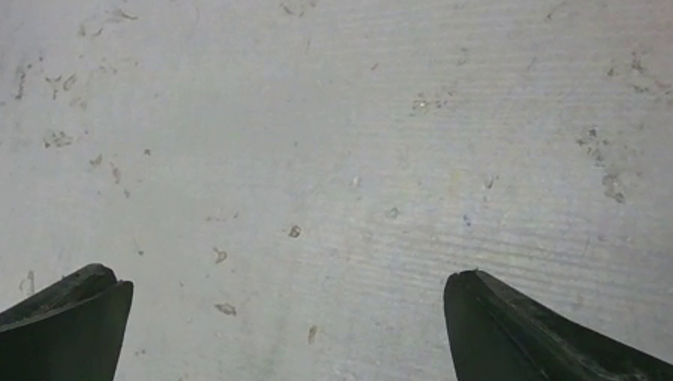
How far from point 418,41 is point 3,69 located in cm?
25.6

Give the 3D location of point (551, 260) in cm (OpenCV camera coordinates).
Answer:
(7.4, 2.5, 23.1)

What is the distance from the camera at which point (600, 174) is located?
0.761 feet

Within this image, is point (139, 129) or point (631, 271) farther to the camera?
point (139, 129)

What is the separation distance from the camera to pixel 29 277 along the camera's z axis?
1.070 feet

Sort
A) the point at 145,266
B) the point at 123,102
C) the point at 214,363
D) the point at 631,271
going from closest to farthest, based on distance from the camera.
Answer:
the point at 631,271, the point at 214,363, the point at 145,266, the point at 123,102

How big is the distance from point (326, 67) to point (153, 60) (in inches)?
3.94

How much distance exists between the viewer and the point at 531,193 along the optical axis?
23.9cm

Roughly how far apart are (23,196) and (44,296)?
0.837ft

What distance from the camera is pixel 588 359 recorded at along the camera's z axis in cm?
9.1

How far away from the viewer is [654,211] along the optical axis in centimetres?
22.2

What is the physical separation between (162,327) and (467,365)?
0.608ft

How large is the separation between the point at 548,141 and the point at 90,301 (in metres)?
0.177

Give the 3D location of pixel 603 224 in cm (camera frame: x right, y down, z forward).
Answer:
(9.1, 1.2, 22.7)

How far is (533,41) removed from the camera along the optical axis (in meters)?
0.254

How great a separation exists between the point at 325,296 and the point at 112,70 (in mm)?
176

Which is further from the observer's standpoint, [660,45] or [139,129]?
[139,129]

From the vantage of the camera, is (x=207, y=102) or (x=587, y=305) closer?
(x=587, y=305)

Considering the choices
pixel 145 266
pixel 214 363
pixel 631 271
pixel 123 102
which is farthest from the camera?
pixel 123 102

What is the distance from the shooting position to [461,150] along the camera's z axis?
25.4 centimetres

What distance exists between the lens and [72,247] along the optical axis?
0.320 m

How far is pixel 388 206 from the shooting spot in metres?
0.260

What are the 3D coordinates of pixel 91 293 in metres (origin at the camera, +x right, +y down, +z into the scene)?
(-0.048, 0.020, 0.124)
